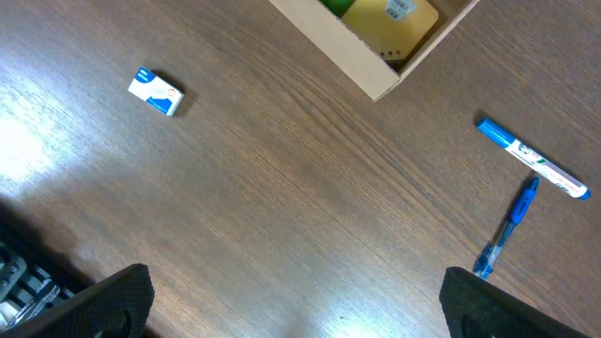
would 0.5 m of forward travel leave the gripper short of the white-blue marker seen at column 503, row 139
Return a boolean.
False
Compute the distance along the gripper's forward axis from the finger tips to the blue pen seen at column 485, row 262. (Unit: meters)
Looks like 0.193 m.
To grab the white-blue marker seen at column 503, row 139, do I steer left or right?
Right, no doubt.
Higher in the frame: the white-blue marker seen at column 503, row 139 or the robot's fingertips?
The white-blue marker seen at column 503, row 139 is higher in the frame.
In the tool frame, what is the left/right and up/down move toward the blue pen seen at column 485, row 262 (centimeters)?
The alignment correction needed for the blue pen seen at column 485, row 262 in the tool frame is 20.8 cm right and 16.4 cm down.
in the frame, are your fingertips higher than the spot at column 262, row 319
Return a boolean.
True.
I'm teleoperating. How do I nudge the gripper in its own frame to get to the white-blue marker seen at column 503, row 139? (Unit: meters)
The hand-frame displacement from the fingertips to the white-blue marker seen at column 503, row 139 is 0.217 m right, 0.034 m down and 0.234 m forward.
